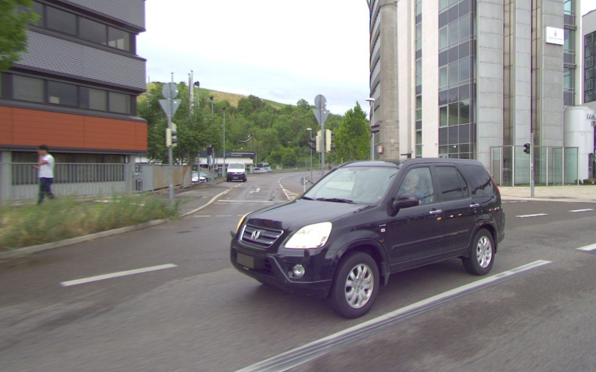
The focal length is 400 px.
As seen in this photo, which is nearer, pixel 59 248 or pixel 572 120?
pixel 59 248

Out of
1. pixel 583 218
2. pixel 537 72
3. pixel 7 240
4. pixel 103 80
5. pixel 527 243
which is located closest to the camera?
pixel 7 240

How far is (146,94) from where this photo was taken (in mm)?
28935

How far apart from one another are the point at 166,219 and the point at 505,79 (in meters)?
29.4

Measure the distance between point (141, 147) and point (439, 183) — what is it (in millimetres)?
25071

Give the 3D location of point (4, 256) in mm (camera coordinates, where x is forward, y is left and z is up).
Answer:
(7154, 4994, -1150)

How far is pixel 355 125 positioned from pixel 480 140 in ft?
50.9

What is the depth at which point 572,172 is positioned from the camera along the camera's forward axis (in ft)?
114

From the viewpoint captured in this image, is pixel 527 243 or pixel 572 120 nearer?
pixel 527 243

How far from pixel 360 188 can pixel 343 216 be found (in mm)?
2078

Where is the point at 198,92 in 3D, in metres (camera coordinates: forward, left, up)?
(38.73, 9.55, 8.66)

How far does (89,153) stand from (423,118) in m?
28.7

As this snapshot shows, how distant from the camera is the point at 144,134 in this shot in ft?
89.3

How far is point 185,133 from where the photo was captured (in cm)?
2860

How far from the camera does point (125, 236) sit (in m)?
9.15

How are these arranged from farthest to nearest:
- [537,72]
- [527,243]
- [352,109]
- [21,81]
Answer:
1. [352,109]
2. [537,72]
3. [21,81]
4. [527,243]

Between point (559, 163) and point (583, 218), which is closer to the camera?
point (583, 218)

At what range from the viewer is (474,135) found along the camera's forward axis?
31956 mm

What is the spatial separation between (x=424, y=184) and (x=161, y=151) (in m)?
29.3

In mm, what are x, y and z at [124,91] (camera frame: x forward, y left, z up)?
(26243, 11179, 5910)

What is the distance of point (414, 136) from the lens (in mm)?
39799

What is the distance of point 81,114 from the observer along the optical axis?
23535 millimetres

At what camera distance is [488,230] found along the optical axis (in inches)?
226
